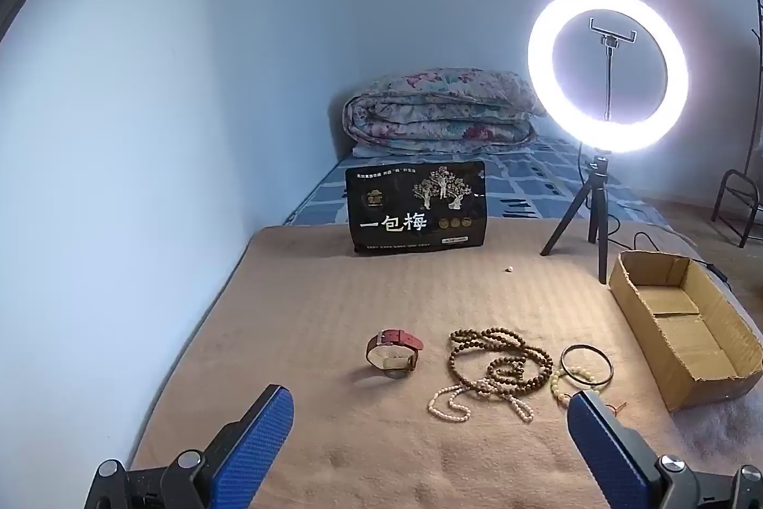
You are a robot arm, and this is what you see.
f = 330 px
Find the true width of the black snack bag. Use inches. A rough figure will do. Just the number. 6
What would a ruler say the black snack bag is, lengthwise in inches? A rough figure will do. Just the number. 9
For the log: distance between the tripod at 597,180 and the black snack bag at 399,207 in inches? A rough figure will do. Just the number. 13
